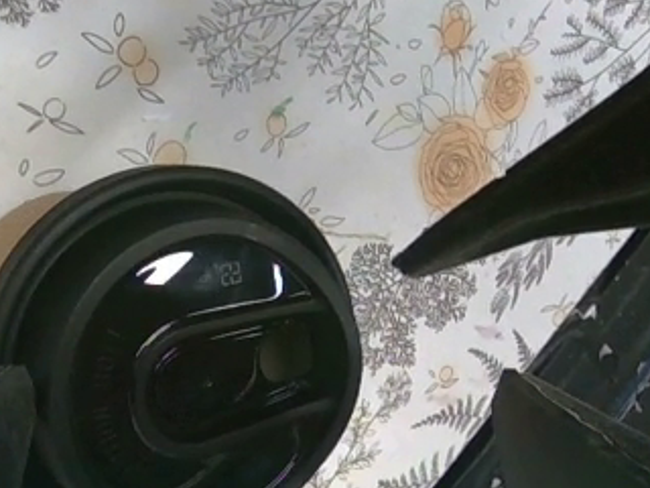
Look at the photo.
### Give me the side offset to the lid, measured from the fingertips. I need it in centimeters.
left by 1.8

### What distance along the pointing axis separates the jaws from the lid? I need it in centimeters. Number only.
1.6

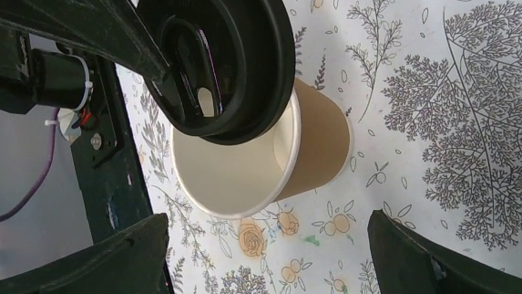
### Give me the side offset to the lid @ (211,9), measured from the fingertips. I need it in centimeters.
left by 2.2

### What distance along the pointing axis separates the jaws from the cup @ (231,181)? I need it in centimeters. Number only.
5.7

